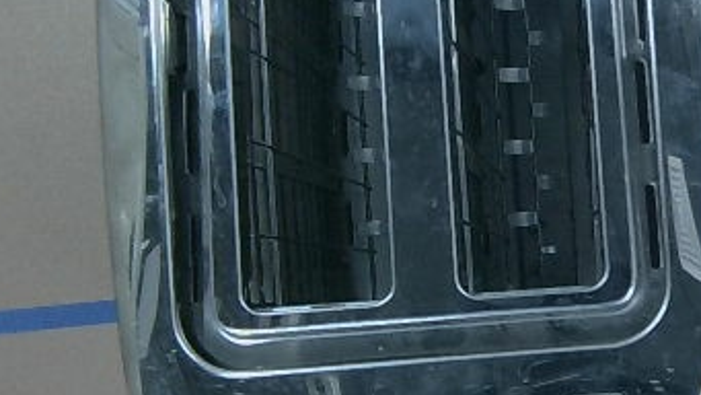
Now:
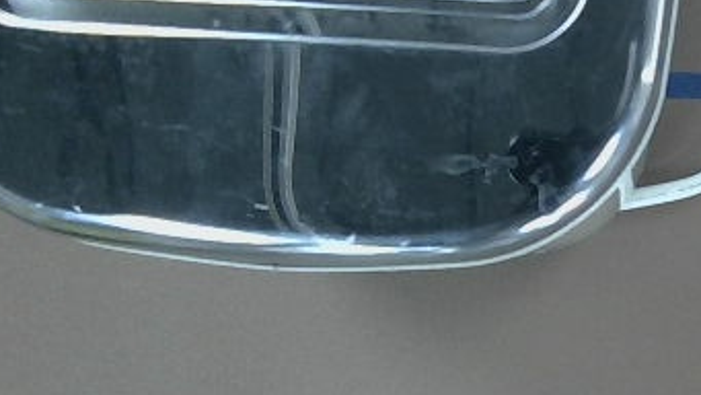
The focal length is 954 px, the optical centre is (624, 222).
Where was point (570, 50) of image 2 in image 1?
[662, 339]
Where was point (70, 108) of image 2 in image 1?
out of view
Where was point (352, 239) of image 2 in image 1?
out of view
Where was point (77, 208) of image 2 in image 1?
out of view
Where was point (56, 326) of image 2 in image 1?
out of view
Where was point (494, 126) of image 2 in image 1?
out of view
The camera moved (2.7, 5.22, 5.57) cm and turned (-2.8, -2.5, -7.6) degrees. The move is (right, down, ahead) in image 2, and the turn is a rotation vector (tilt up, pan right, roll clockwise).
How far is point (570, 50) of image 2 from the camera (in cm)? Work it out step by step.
Match in image 1: (662, 339)
Lens distortion: small
Corrected for the turn = (662, 339) rotated by (2.8, 2.5, 7.6) degrees = (691, 299)
Shift in y = 299 − 50 = 249 px
Pixels from centre = 299 − 222 = 77 px
Depth = (focal length × move down − pixels from centre × move ahead) / shift = (954 × 5.22 − 77 × 5.57) / 249 = (4979.88 − 428.89) / 249 = 4550.99 / 249 = 18.3 cm
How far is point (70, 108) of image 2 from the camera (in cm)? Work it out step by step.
Match in image 1: out of view, so can't triangulate
Depth by eye ≈ 18.3 cm
